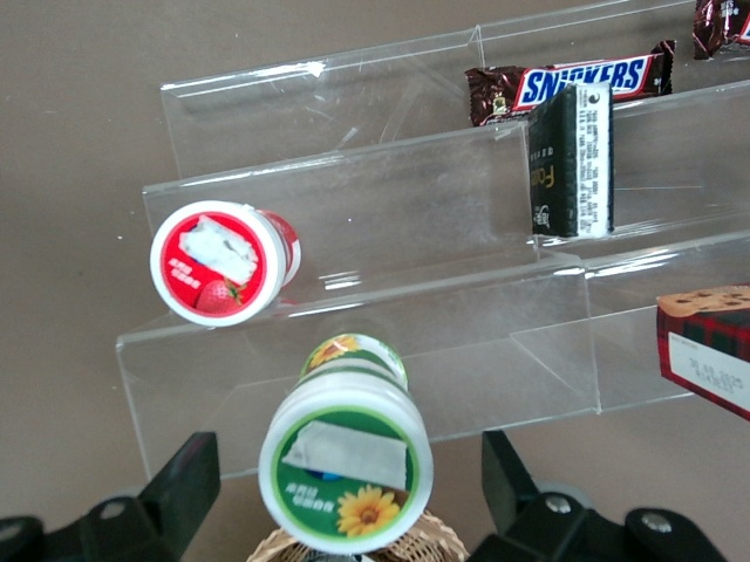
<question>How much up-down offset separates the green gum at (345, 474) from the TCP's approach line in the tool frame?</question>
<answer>From the hand camera's perspective, the green gum at (345, 474) is offset from the gripper centerline by 0.3 cm down.</answer>
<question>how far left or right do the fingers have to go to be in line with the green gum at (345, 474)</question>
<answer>The lateral shift required before the jaws line up with the green gum at (345, 474) is 0.1 cm left.</answer>
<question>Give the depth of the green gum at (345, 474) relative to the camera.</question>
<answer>The estimated depth of the green gum at (345, 474) from the camera is 13.7 cm.</answer>
